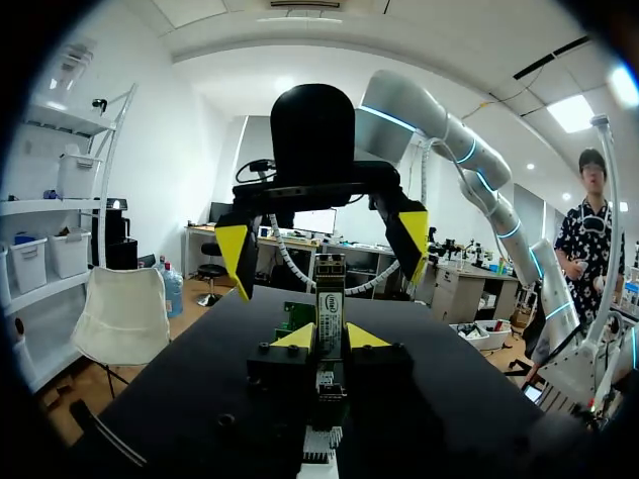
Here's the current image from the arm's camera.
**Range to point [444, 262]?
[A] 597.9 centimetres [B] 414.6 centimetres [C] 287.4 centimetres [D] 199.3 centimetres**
D

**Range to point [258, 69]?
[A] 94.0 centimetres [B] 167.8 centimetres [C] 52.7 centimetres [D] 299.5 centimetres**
B

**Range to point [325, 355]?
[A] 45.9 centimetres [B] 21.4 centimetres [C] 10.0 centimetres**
C

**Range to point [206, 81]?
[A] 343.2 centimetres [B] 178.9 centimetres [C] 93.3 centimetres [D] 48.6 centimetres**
B

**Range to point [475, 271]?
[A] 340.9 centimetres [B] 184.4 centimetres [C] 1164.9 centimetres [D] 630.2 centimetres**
B

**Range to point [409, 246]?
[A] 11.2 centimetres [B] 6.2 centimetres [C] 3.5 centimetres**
A

